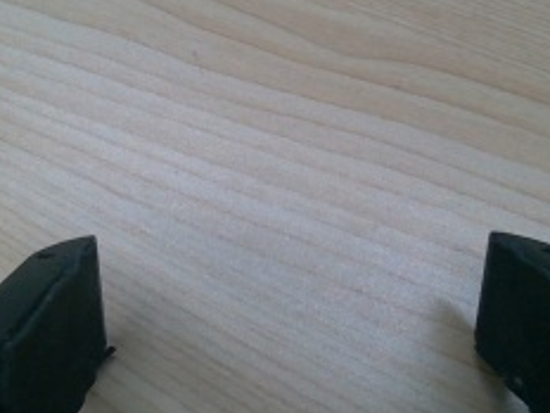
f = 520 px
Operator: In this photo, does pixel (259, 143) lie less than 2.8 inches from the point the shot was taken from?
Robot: no
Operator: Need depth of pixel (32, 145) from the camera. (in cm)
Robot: 12.5 centimeters.
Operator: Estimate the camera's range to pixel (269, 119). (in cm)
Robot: Approximately 13.3 centimeters.
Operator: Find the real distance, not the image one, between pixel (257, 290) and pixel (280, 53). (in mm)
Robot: roughly 71 millimeters
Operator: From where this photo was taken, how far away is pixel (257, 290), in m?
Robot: Roughly 0.108 meters.
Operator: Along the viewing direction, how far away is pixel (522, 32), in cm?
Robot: About 15.5 centimeters.
